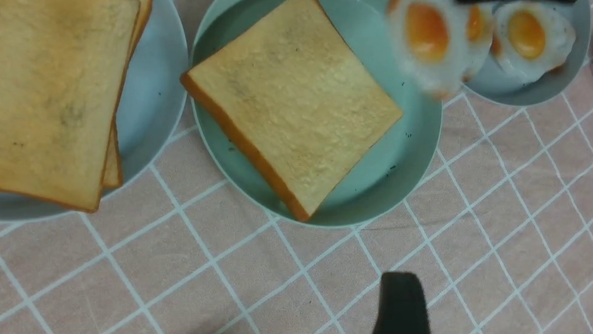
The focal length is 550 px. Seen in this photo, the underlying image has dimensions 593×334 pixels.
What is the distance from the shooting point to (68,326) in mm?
324

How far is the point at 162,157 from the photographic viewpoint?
35.6cm

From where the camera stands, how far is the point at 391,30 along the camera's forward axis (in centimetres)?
32.7

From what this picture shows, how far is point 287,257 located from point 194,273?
2.47 inches

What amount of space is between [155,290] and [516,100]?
0.319 m

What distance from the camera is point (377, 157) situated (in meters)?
0.409

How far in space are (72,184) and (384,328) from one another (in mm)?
231

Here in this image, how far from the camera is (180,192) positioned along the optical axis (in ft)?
1.171

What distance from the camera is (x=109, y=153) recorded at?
309 mm

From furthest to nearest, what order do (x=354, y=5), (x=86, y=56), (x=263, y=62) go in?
(x=354, y=5) > (x=263, y=62) > (x=86, y=56)

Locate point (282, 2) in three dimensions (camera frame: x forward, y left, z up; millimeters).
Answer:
(397, 10, 117)

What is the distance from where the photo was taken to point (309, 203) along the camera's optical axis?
13.73 inches

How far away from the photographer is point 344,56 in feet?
1.169

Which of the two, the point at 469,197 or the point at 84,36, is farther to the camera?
the point at 469,197

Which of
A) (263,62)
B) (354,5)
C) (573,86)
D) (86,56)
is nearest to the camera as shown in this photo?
(86,56)

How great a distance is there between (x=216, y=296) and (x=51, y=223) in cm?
10.7

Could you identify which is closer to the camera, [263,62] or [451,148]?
[263,62]

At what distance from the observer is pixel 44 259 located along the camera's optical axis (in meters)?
0.325

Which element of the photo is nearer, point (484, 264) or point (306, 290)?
point (306, 290)

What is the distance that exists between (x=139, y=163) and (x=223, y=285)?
0.308 ft

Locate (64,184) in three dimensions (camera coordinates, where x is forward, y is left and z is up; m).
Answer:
(0.284, 0.116, -0.009)

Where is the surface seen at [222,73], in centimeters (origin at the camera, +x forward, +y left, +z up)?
(34.2, 4.5, 5.7)

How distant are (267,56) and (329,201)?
0.358 feet
